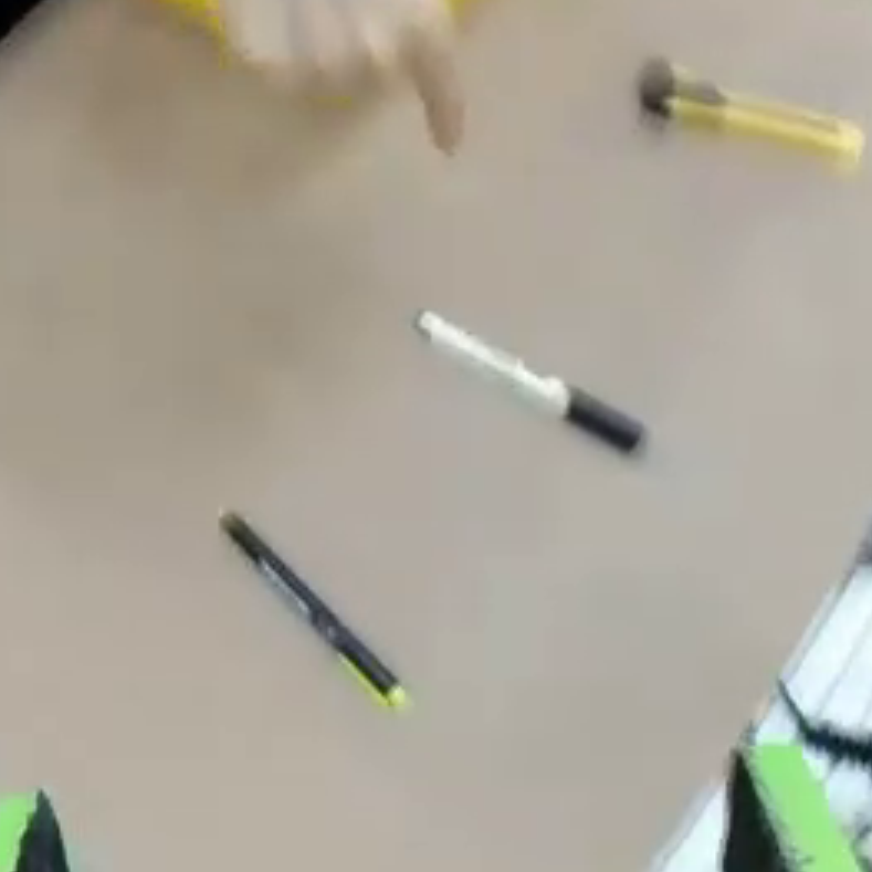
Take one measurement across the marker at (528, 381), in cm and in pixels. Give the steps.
Physical size ≈ 13.8 cm
Opposite edges: (415, 320), (640, 441)
Apparent size = √((640 − 415)² + (441 − 320)²) = 255 px
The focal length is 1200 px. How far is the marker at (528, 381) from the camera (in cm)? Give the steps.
Distance = focal length × physical size / apparent size = 1200 × 13.8 / 255 = 64.9 cm
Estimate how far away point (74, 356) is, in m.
0.654
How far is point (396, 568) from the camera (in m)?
0.610
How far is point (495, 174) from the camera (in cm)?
68.3
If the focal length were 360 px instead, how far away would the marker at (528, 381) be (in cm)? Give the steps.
Distance = focal length × physical size / apparent size = 360 × 13.8 / 255 = 19.5 cm
